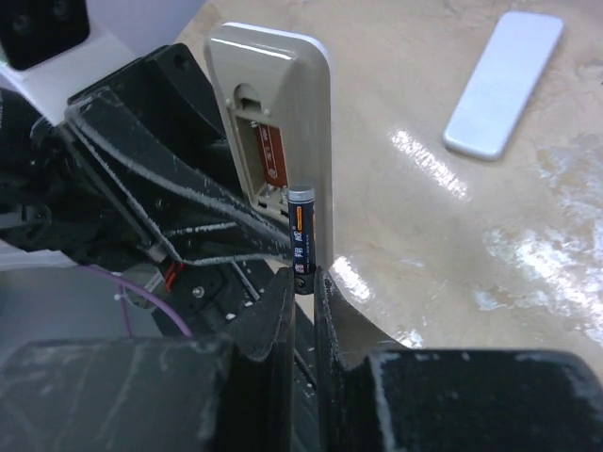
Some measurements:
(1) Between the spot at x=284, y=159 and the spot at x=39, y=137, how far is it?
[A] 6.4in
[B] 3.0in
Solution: A
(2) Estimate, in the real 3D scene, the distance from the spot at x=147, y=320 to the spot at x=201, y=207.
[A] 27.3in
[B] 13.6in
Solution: B
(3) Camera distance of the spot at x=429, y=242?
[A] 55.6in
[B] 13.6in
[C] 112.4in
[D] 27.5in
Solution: B
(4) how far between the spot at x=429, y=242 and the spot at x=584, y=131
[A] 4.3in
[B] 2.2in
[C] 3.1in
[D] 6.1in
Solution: D
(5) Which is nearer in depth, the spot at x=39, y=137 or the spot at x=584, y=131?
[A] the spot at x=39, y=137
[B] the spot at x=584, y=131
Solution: A
